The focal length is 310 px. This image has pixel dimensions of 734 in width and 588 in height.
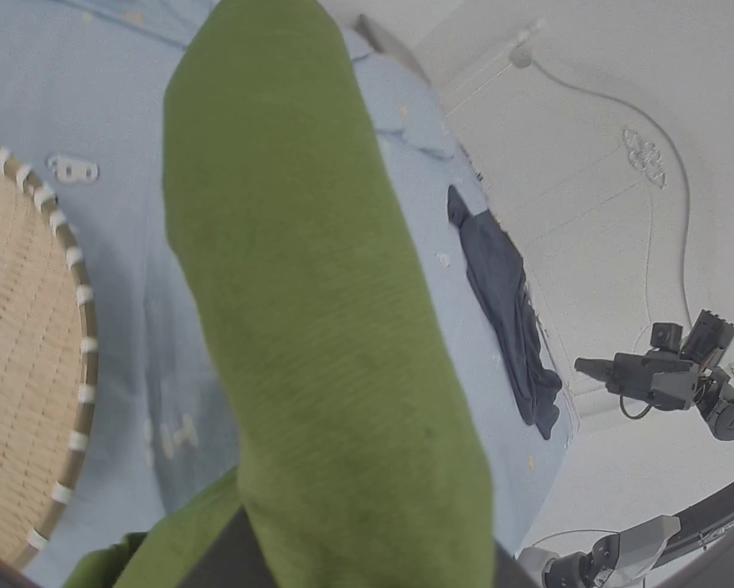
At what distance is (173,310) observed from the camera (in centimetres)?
24.0

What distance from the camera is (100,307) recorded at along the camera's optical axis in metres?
0.195

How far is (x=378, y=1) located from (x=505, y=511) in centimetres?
190.7

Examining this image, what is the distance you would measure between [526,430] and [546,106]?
1.069 m

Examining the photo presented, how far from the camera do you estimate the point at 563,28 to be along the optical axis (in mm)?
820

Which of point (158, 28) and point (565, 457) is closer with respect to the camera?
point (158, 28)

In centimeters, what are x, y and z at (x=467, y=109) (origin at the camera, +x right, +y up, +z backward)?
(44.3, 78.0, -115.2)

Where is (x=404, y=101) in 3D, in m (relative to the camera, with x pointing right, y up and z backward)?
(0.099, 0.482, -0.690)

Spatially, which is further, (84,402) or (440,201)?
(440,201)

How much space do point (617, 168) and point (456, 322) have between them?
0.798m

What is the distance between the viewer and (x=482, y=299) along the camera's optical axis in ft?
2.282

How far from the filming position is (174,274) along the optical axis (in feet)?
0.821

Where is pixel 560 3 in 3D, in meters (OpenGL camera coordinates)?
(0.819, 1.142, -0.802)

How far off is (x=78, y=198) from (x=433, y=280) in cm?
53.5

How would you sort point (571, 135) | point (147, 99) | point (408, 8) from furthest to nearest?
point (408, 8), point (571, 135), point (147, 99)

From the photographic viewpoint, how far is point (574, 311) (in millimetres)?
912

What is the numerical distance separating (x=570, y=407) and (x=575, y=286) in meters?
0.387

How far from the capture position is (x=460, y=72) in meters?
1.191

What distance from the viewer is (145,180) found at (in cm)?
25.2

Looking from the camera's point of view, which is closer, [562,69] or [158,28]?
[158,28]

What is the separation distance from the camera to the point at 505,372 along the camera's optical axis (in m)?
0.653

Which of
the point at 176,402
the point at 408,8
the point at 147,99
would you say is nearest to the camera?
the point at 176,402
